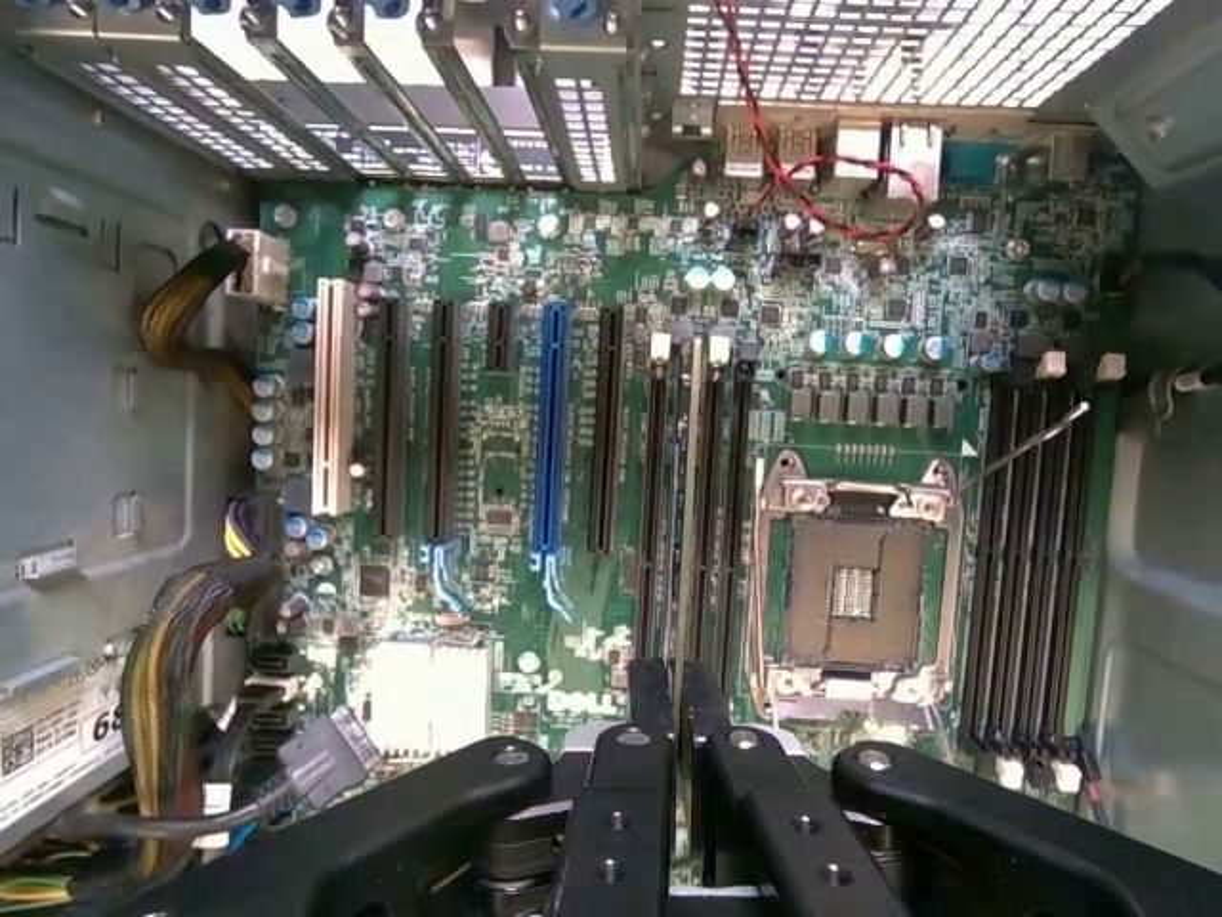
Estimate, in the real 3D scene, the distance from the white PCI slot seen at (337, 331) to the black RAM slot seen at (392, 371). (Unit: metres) I get 0.023 m.
